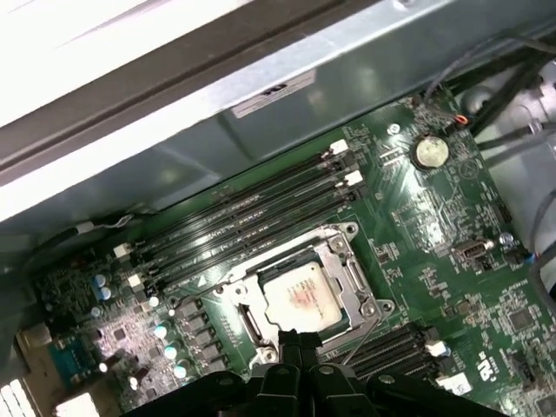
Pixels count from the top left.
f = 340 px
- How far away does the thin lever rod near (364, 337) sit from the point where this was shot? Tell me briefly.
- The depth is 22.1 cm.
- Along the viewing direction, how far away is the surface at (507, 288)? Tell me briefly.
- Close to 21.9 cm.
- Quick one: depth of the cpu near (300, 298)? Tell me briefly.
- It's roughly 21.5 cm from the lens.
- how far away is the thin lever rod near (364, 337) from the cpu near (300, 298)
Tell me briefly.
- Roughly 5.0 cm.
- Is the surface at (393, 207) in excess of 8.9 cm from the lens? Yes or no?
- Yes
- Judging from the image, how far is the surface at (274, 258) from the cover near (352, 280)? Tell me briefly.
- approx 5.1 cm
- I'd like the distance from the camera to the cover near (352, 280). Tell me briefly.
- Maybe 21.6 cm.
